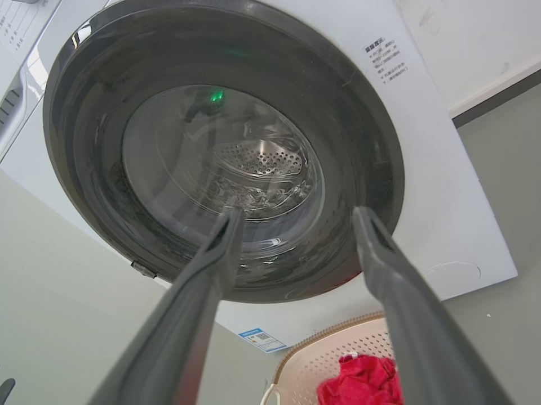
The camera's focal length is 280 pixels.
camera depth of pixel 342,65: 258 millimeters
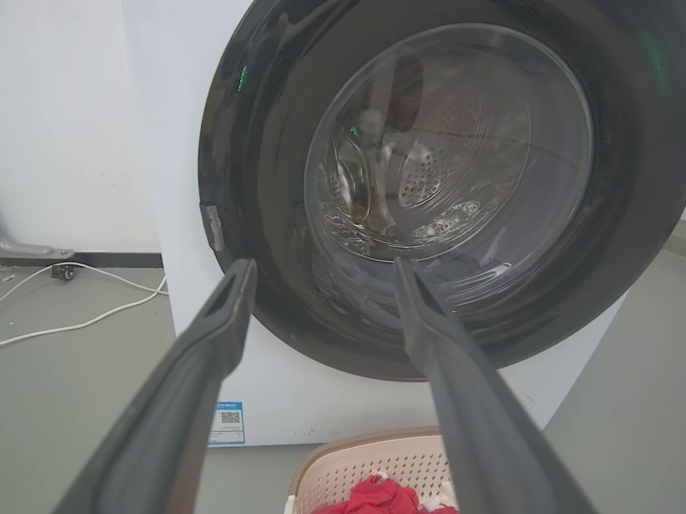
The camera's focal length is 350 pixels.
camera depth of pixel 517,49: 313 millimeters
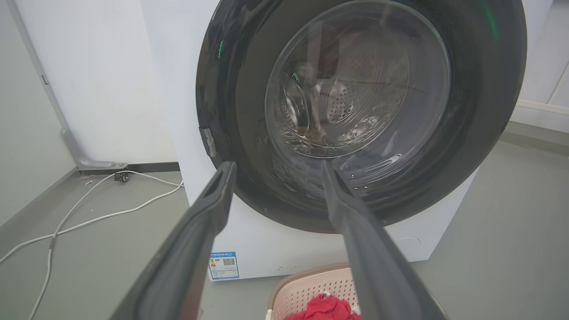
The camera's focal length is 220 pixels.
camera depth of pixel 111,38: 774 millimeters
